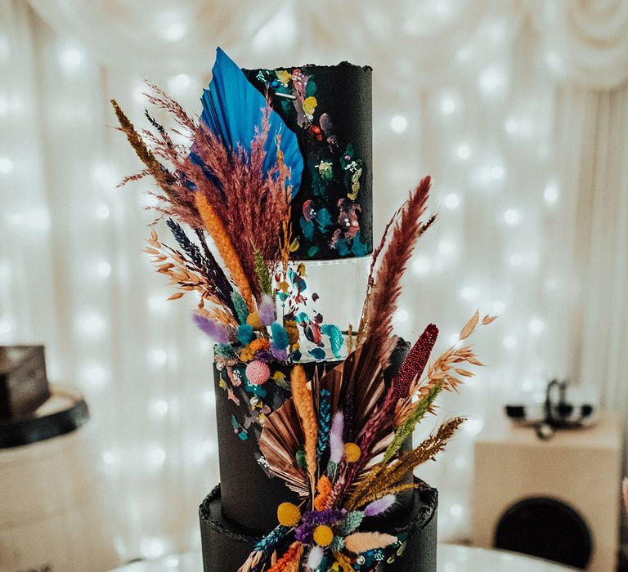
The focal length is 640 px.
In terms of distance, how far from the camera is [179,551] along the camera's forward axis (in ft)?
6.92

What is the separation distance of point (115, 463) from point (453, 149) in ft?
5.07

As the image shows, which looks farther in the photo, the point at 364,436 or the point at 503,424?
the point at 503,424

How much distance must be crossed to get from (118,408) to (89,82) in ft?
3.23

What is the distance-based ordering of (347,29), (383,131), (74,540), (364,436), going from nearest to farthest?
(364,436), (74,540), (347,29), (383,131)

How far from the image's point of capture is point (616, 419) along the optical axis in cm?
219

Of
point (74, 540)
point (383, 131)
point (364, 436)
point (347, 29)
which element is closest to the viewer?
point (364, 436)

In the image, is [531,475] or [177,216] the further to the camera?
[531,475]

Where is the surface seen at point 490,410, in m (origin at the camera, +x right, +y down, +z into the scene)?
(0.66, 0.47, 2.38)

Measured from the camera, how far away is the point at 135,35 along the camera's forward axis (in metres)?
1.50

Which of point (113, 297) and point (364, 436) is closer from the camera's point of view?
point (364, 436)

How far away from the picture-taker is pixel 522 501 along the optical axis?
205 cm

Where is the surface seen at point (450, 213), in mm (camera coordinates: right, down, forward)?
(489, -259, 2270)

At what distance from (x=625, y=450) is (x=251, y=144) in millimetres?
2141

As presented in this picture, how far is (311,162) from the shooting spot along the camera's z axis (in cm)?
79

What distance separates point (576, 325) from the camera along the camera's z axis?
2406 millimetres

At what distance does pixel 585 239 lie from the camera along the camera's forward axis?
2.36m

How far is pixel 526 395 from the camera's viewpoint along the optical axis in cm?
234

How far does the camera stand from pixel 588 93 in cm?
224

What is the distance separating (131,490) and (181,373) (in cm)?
41

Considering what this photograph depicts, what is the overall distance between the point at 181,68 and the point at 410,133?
34.6 inches

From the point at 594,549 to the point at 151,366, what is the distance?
4.97 ft

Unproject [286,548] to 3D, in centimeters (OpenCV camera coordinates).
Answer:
(-3, 31, 75)
